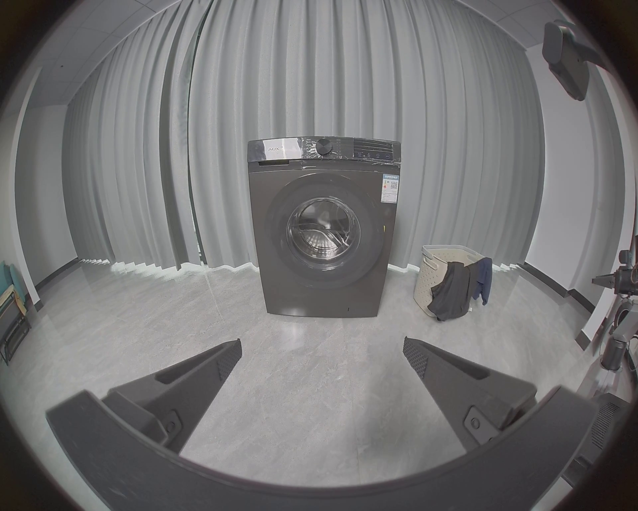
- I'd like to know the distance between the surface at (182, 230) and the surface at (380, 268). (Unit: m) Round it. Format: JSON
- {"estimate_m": 1.48}
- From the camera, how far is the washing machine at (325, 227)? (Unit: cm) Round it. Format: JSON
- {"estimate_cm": 71}
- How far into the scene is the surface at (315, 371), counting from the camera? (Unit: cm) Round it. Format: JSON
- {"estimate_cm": 60}
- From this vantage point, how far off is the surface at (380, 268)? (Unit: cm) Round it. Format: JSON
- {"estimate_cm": 74}
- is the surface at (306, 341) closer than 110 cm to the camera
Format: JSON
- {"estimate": true}
